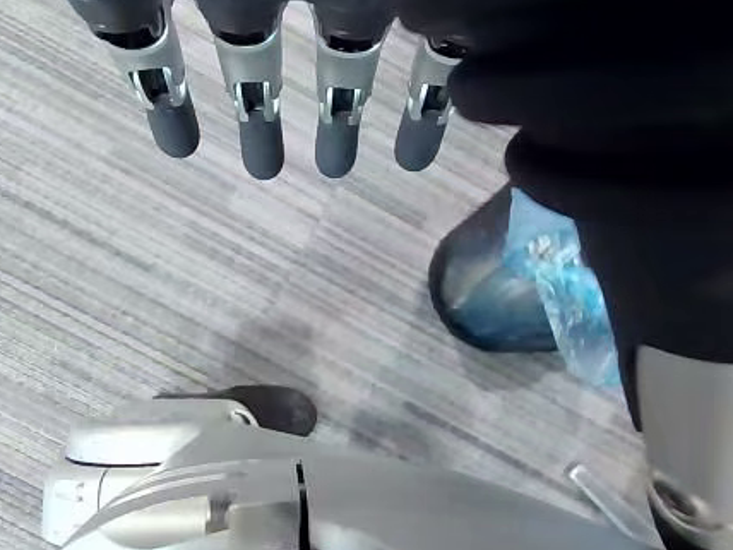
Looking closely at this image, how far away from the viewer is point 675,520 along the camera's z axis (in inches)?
3.35

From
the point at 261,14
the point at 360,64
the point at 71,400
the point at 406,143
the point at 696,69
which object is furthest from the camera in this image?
the point at 71,400

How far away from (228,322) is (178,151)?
440 millimetres

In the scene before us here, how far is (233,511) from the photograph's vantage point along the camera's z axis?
8.7cm

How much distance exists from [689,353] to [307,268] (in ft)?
1.837

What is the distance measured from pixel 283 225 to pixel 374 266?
0.121 m

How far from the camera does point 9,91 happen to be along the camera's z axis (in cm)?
56.0

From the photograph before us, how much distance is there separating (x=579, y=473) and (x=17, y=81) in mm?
803

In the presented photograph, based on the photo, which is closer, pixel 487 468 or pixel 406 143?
pixel 406 143

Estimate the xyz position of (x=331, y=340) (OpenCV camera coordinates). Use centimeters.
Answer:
(-4.1, 7.5, 60.7)

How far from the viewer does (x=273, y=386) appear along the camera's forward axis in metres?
0.581

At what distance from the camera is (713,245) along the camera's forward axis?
5.0 centimetres

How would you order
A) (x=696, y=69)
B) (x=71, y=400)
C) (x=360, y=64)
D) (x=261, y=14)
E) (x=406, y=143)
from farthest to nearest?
(x=71, y=400)
(x=406, y=143)
(x=360, y=64)
(x=261, y=14)
(x=696, y=69)

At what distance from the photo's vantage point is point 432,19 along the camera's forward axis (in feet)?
0.193

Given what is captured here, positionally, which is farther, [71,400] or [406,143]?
[71,400]

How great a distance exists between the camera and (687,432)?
0.072 metres

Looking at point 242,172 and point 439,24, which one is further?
point 242,172

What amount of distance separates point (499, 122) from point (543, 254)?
1.169 ft

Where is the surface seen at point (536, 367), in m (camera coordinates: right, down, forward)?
(0.214, 0.115, 0.664)

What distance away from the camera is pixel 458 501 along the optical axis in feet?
0.327

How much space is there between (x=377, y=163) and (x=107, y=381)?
1.300ft

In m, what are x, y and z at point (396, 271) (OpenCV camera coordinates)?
(0.037, -0.005, 0.638)

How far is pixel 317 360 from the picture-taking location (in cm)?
59.9
